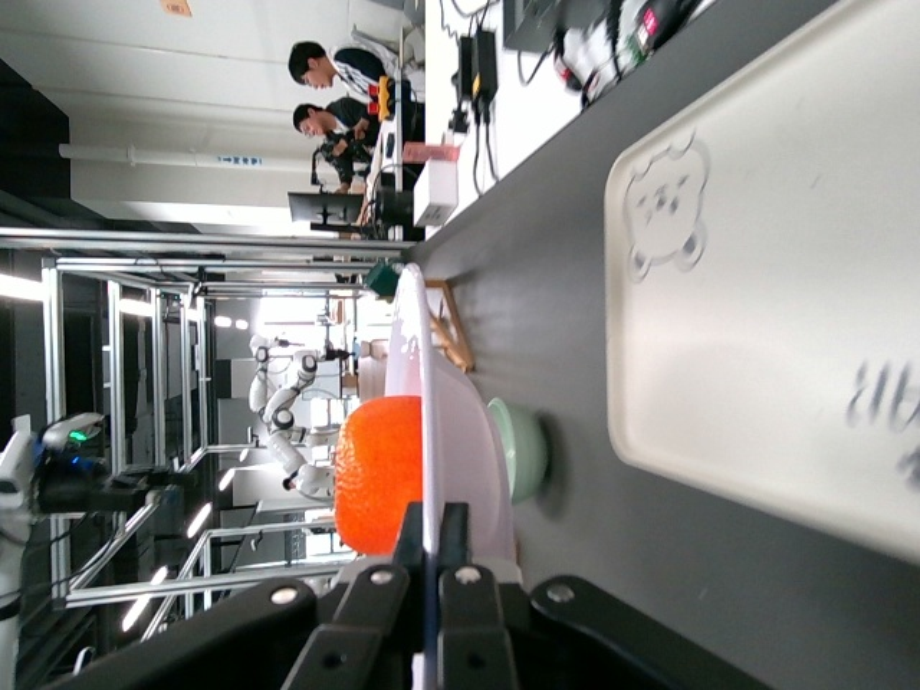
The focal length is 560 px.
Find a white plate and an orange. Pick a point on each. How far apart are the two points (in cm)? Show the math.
White plate: pixel (765, 291), depth: about 34.0 cm
Orange: pixel (378, 449), depth: about 18.9 cm
Gap in the image plane: about 22.5 cm
Depth gap = 34.0 - 18.9 = 15.1 cm
Straight-line distance = sqrt(gap in the image plane^2 + depth gap^2) = sqrt(22.5^2 + 15.1^2) = 27.1 cm
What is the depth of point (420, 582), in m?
0.130
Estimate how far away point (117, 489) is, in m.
0.795
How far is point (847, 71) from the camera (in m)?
0.286
